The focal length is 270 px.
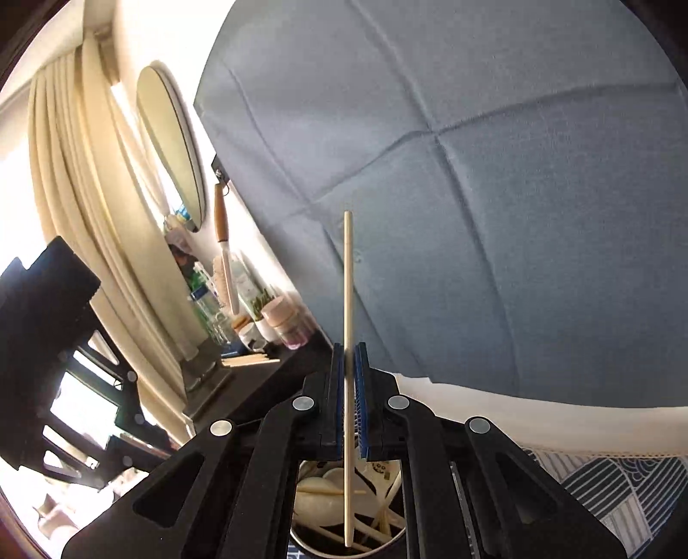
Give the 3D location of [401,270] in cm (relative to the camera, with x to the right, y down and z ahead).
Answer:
(6.1, -1.6, 27.4)

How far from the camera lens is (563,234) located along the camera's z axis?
5.23 inches

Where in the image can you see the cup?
(305, 544)

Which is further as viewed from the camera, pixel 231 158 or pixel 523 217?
pixel 231 158

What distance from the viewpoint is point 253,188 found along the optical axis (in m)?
0.389

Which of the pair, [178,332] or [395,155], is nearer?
[395,155]

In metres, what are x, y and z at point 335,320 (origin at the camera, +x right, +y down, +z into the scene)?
(-0.014, 0.060, 0.458)

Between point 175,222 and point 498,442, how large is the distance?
1209 millimetres

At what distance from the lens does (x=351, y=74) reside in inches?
6.66

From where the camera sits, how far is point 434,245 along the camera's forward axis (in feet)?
0.732

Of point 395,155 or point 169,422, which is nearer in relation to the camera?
point 395,155

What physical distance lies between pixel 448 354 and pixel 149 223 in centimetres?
109.9

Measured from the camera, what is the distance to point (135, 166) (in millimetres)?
785

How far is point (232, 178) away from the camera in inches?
16.55

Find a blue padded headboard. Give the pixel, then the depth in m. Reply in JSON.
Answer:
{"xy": [473, 171], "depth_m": 0.159}

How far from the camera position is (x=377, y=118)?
18.4 centimetres

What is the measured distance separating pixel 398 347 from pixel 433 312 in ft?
0.372

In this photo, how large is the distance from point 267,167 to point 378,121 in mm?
197

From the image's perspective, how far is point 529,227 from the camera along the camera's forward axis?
5.95 inches
